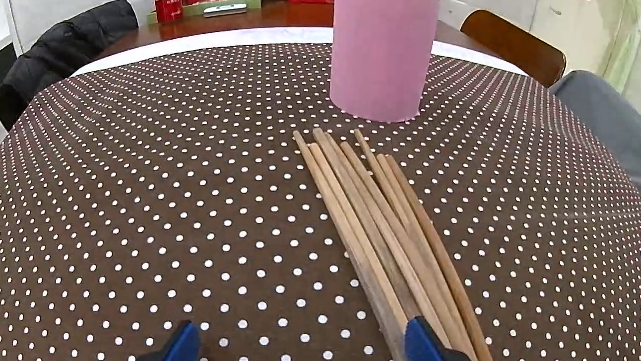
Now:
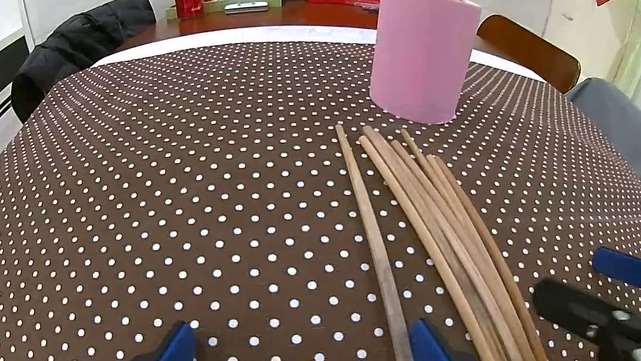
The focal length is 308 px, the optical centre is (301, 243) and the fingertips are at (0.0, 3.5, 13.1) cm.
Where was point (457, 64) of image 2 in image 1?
[417, 60]
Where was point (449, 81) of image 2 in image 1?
[408, 77]
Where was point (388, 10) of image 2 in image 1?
[343, 8]
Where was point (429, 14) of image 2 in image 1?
[385, 10]
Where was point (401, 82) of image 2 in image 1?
[358, 81]
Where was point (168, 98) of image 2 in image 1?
[137, 108]
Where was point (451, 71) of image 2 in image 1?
[410, 67]
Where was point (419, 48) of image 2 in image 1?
[373, 45]
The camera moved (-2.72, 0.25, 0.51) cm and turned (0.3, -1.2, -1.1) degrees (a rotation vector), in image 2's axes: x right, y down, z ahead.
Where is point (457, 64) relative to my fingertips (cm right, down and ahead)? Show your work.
Match in image 1: (417, 60)
Lens distortion: too large to triangulate
Estimated depth ≈ 18.1 cm
Right of the camera ≈ 11.8 cm
Down from the camera ≈ -13.5 cm
Offset = (right, down, depth) - fingertips = (11.8, -13.5, 18.1) - (0.0, 3.5, 13.1) = (11.8, -17.0, 5.0) cm
If I closed now, would that point be between the fingertips? no
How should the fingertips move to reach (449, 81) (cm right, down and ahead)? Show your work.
Match in image 1: (408, 77)
Lens distortion: too large to triangulate
Estimated depth ≈ 19.3 cm
Right of the camera ≈ 11.4 cm
Down from the camera ≈ -12.5 cm
Offset = (right, down, depth) - fingertips = (11.4, -12.5, 19.3) - (0.0, 3.5, 13.1) = (11.4, -16.0, 6.2) cm
If I closed now, would that point be between the fingertips? no
